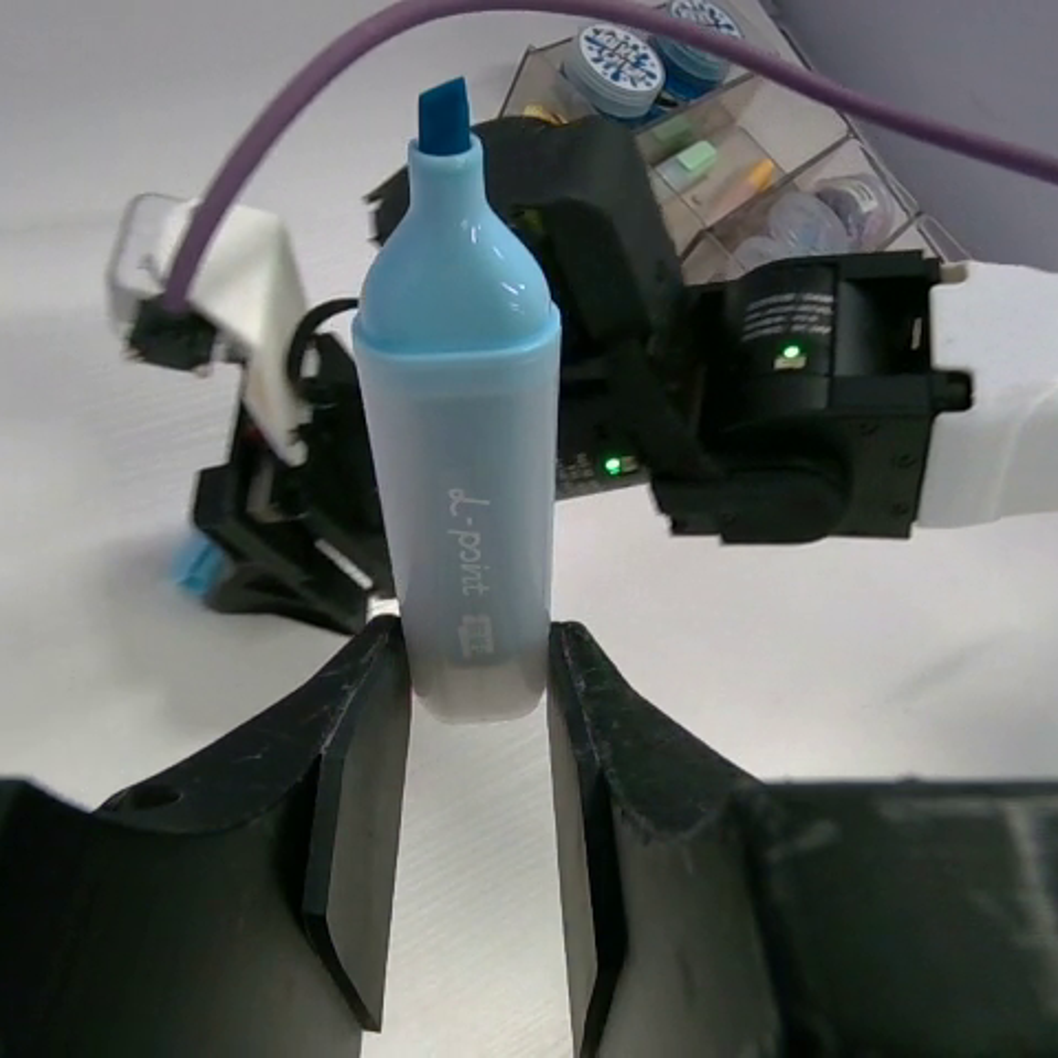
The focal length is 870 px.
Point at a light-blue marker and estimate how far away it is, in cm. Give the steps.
Pixel: (459, 320)
Opposite edges: (364, 400), (556, 400)
Size in pixels = 556 − 364 = 192 px
True size ≈ 2.1 cm
Depth = focal length × true size / size in pixels = 870 × 2.1 / 192 = 9.5 cm
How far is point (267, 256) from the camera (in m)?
0.251
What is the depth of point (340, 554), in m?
0.311
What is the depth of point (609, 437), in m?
0.258
